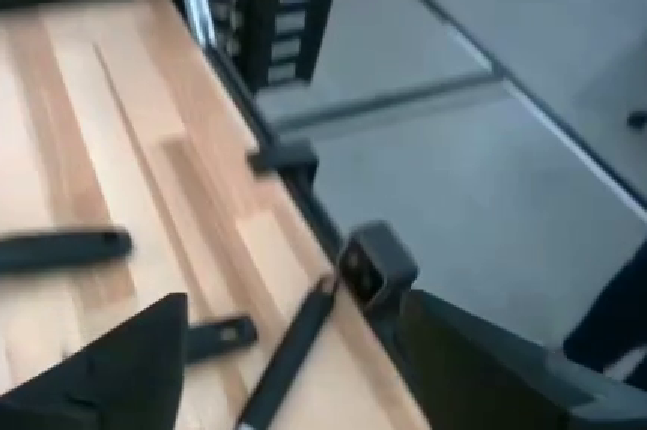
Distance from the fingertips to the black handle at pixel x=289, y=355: 0.21 m.
